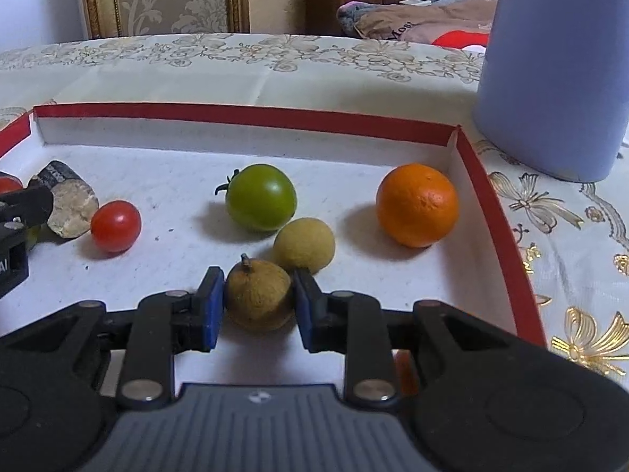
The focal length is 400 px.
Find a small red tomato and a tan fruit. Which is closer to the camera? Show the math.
Small red tomato: at (117, 223), depth ≈ 19.0 cm
Tan fruit: at (258, 295), depth ≈ 13.0 cm
Compare the depths: 13.0 < 19.0
Closer to the camera: tan fruit
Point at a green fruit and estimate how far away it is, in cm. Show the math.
Position in the image: (258, 194)
Opposite edges: (235, 220), (284, 174)
Apparent span = √((284 - 235)² + (220 - 174)²) = 67 px
Real span ≈ 3.4 cm
Distance from the camera = focal length × real span / apparent span = 400 × 3.4 / 67 = 20.3 cm
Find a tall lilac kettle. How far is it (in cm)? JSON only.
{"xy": [562, 82], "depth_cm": 21.8}
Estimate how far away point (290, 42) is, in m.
0.49
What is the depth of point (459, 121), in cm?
31.1
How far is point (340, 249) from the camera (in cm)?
19.6
